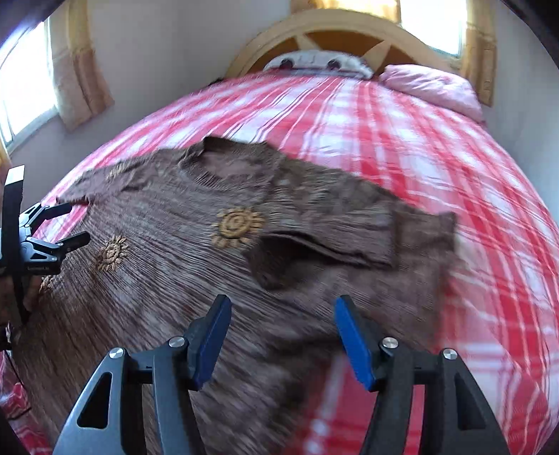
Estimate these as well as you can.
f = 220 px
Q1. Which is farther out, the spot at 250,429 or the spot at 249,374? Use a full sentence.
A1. Comparing how far the spot at 250,429 and the spot at 249,374 are from the camera, the farther is the spot at 249,374.

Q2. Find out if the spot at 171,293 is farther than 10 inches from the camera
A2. nope

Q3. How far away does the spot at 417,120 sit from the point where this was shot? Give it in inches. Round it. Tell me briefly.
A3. The spot at 417,120 is at a depth of 19 inches.

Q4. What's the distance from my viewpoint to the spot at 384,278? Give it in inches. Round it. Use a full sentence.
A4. Along the camera's viewing axis, the spot at 384,278 is 6 inches out.

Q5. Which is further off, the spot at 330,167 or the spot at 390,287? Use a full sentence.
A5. In this photo, of the spot at 330,167 and the spot at 390,287, the more distant one is the spot at 330,167.

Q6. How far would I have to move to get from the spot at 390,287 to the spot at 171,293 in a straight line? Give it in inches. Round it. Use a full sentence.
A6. The straight-line distance between the spot at 390,287 and the spot at 171,293 is 7 inches.

